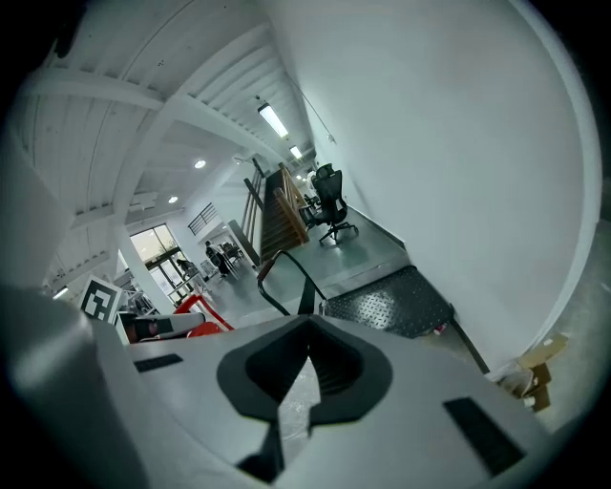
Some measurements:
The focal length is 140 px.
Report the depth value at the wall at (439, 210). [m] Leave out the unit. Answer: 0.538
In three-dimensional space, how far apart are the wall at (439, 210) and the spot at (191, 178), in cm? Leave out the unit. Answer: 924.9
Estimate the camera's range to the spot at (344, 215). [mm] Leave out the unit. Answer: 2221
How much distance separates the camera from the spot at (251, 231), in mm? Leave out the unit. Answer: 4117
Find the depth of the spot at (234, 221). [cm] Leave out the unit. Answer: 347.8
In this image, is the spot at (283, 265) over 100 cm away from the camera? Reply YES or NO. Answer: YES.
